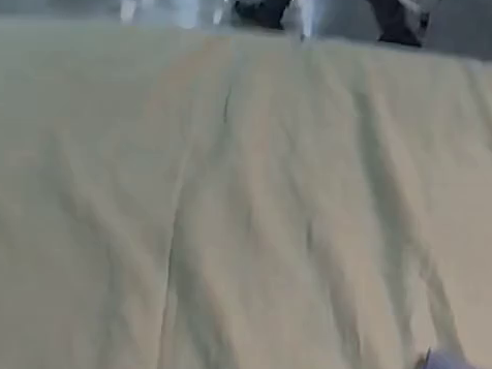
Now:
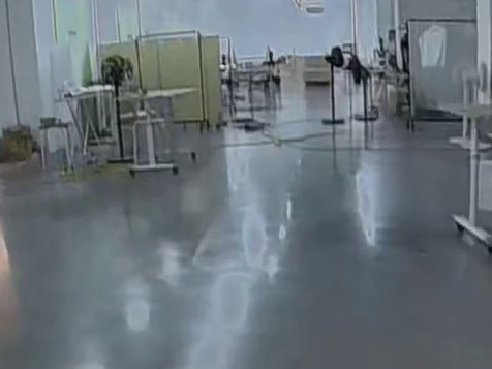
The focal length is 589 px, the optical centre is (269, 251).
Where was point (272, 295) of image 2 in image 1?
hidden
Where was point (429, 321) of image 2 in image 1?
hidden
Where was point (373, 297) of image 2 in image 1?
hidden
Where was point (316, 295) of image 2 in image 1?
hidden
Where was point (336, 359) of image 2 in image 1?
hidden
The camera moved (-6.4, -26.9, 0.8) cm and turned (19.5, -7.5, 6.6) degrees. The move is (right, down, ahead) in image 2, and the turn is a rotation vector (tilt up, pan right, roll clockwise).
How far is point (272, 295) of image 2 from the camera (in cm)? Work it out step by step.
In image 1: hidden, so can't triangulate
Estimated depth ≈ 261.2 cm
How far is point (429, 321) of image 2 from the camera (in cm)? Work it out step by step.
In image 1: hidden, so can't triangulate
Estimated depth ≈ 225.6 cm
